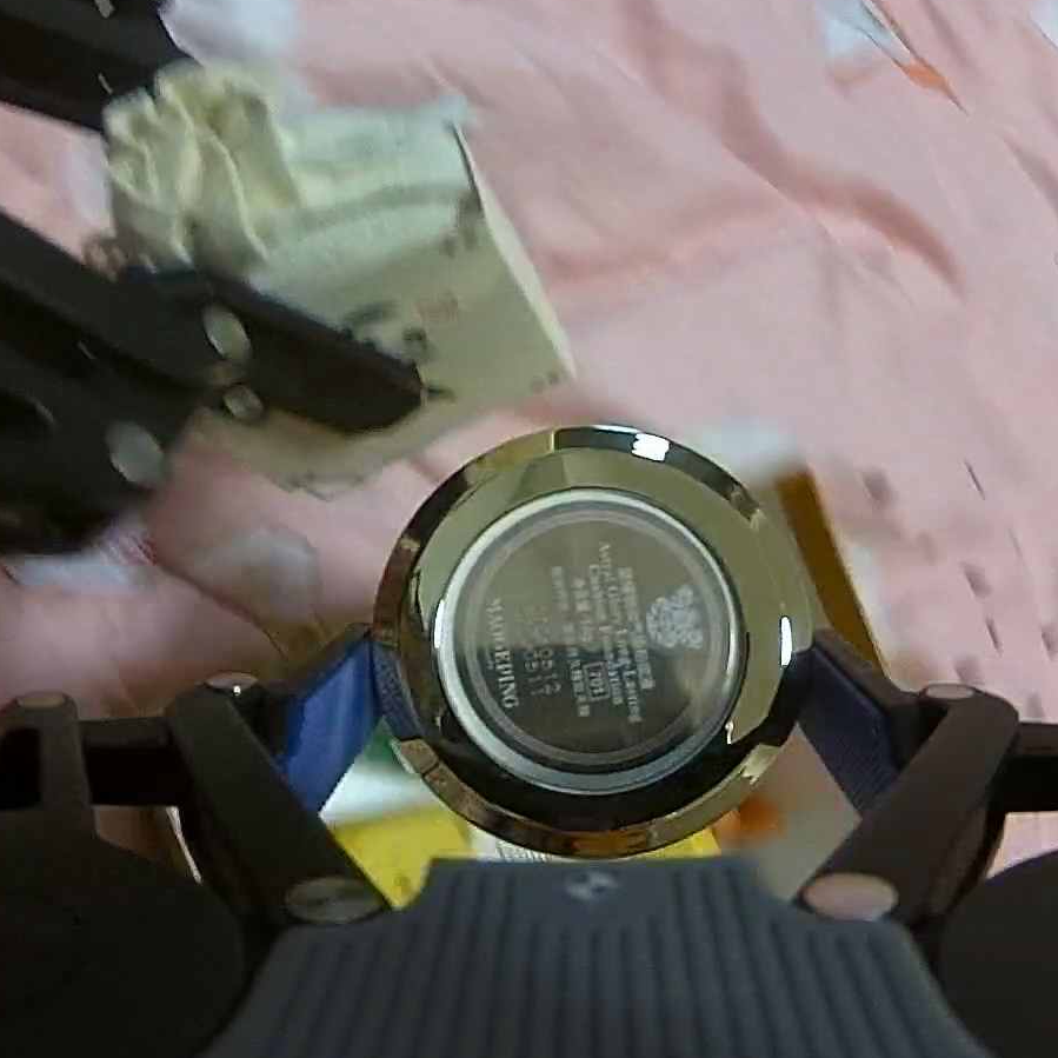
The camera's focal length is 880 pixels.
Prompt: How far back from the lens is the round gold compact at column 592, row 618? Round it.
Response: 13 cm.

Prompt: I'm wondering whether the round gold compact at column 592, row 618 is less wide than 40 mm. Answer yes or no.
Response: No.

